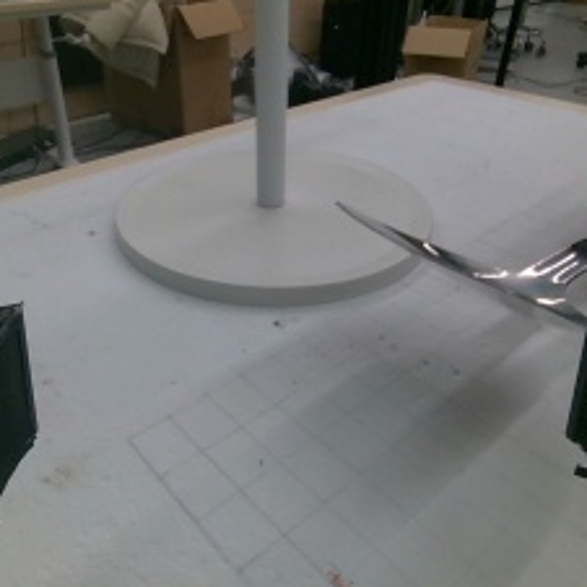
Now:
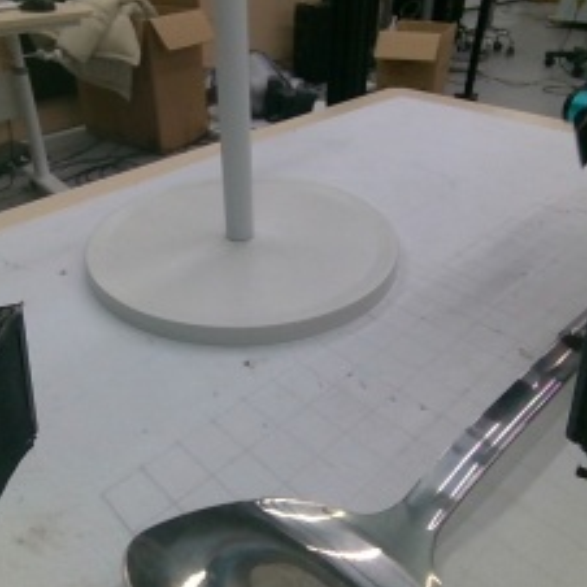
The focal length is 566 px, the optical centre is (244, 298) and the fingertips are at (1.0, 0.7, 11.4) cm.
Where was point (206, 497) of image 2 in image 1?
[234, 447]
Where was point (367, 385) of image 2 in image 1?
[399, 348]
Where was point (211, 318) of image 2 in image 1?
[241, 278]
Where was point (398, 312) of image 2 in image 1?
[432, 281]
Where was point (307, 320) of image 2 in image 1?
[339, 284]
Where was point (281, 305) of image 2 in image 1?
[313, 268]
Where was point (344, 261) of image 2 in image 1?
[376, 229]
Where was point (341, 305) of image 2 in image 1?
[373, 270]
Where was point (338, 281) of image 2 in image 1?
[371, 248]
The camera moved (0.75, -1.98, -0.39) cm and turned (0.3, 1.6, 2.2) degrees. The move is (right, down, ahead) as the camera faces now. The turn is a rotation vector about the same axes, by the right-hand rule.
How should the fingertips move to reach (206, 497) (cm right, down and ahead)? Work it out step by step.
In image 1: (234, 447)
Lens distortion: small
Corrected for the turn = (234, 447) rotated by (-0.3, -1.6, -2.2) degrees = (224, 451)
Parallax in y = 451 - 497 = -46 px
Pixels from centre = 451 - 298 = 153 px
Depth = (focal length × move down - pixels from centre × move ahead) / parallax = (566 × (-1.98) - 153 × (-0.39)) / (-46) = (-1120.68 - (-59.67)) / (-46) = -1061.01 / (-46) = 23.1 cm
Right of the camera = (x - centre x) × depth / focal length = (206 - 244) × 23.1 / 566 = -1.6 cm
Down from the camera = (y - centre y) × depth / focal length = (497 - 298) × 23.1 / 566 = 8.1 cm
Offset = (right, down, depth) - fingertips = (-1.6, 8.1, 23.1) - (1.0, 0.7, 11.4) = (-2.6, 7.4, 11.7) cm
If I closed now, would that point be between the fingertips? no
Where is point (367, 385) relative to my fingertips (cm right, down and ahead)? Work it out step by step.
In image 1: (399, 348)
Lens distortion: small
Corrected for the turn = (399, 348) rotated by (-0.3, -1.6, -2.2) degrees = (384, 345)
Parallax in y = 345 - 385 = -40 px
Pixels from centre = 345 - 298 = 47 px
Depth = (focal length × move down - pixels from centre × move ahead) / parallax = (566 × (-1.98) - 47 × (-0.39)) / (-40) = (-1120.68 - (-18.33)) / (-40) = -1102.35 / (-40) = 27.6 cm
Right of the camera = (x - centre x) × depth / focal length = (367 - 244) × 27.6 / 566 = 6.0 cm
Down from the camera = (y - centre y) × depth / focal length = (385 - 298) × 27.6 / 566 = 4.2 cm
Offset = (right, down, depth) - fingertips = (6.0, 4.2, 27.6) - (1.0, 0.7, 11.4) = (5.0, 3.5, 16.2) cm
If I closed now, would that point be between the fingertips? no
